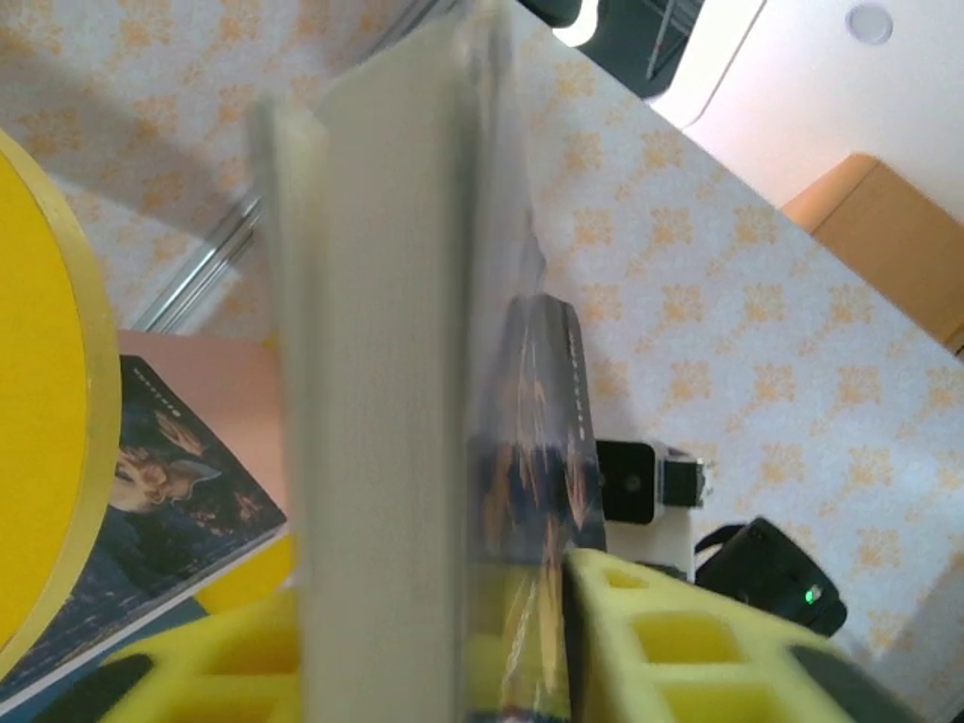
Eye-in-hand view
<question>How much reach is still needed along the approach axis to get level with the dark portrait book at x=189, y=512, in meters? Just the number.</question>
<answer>0.165</answer>
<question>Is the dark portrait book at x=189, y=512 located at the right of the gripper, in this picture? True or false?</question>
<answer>false</answer>
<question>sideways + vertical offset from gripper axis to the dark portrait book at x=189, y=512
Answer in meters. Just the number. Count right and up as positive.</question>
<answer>[-0.149, -0.128]</answer>
